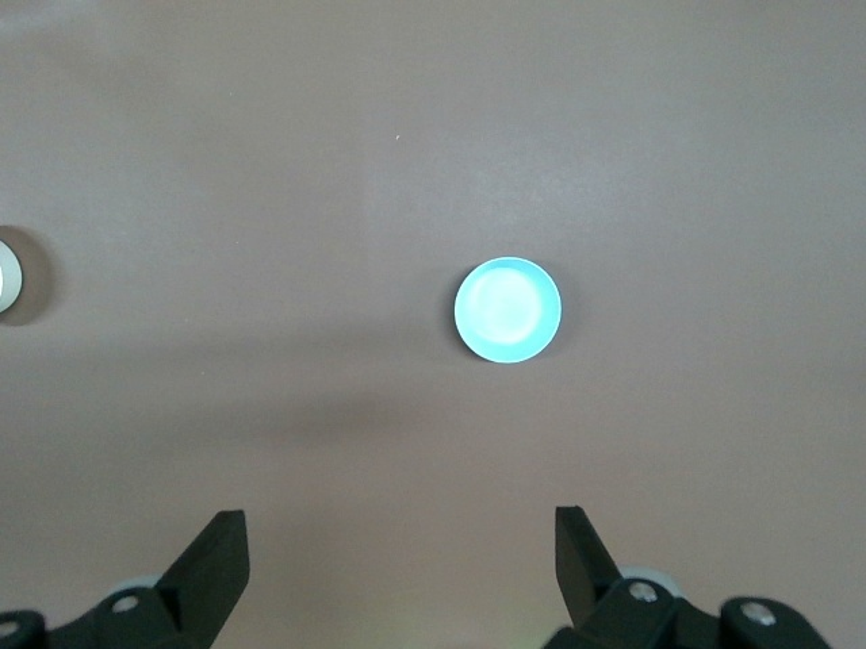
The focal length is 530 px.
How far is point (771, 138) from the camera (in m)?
0.603
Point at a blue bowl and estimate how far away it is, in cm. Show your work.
Position in the image: (508, 308)
Edges: (453, 310), (562, 310)
Size in pixels = 562 - 453 = 109 px
Physical size: about 12.6 cm
Distance = focal length * physical size / size in pixels = 530 * 12.6 / 109 = 61.3 cm
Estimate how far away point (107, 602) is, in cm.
10.5
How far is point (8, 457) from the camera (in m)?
0.659
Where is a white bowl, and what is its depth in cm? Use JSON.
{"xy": [7, 275], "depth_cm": 60.3}
